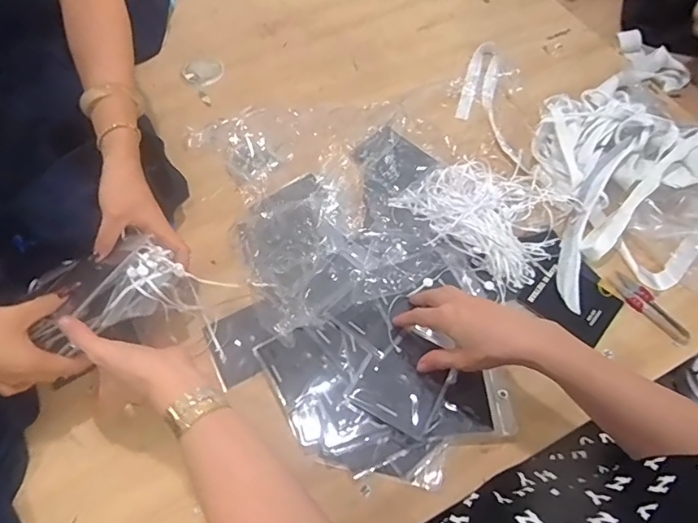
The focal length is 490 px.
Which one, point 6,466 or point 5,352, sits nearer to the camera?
point 5,352

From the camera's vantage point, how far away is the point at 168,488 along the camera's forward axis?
493 millimetres

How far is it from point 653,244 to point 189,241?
0.57 metres

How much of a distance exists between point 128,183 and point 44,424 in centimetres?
27.0

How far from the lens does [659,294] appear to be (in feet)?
1.88

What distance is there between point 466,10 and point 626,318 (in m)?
0.55

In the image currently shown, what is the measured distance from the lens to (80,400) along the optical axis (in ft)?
1.75

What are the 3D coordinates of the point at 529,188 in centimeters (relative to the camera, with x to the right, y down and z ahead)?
(23.0, -9.3, 62.9)

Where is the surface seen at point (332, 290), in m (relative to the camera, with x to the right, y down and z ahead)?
(-0.019, 0.033, 0.564)

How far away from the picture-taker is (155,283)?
0.50 metres

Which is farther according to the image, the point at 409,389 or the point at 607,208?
the point at 607,208

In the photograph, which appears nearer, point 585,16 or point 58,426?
point 58,426

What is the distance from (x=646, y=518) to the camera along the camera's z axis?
30.5cm

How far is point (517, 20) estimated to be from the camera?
79.9cm

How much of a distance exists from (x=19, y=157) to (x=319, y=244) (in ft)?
1.20

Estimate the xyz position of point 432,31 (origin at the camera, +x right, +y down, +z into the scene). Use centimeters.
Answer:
(13.5, -37.3, 79.8)

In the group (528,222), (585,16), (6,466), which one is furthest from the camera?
(585,16)

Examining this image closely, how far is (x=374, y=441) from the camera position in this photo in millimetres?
506

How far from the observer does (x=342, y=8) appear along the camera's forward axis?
82.3 centimetres

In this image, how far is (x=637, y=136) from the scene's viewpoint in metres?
0.61

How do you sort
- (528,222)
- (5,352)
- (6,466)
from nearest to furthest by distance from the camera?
(5,352)
(6,466)
(528,222)

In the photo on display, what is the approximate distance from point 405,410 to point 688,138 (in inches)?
18.90

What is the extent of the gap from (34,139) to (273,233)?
0.29 meters
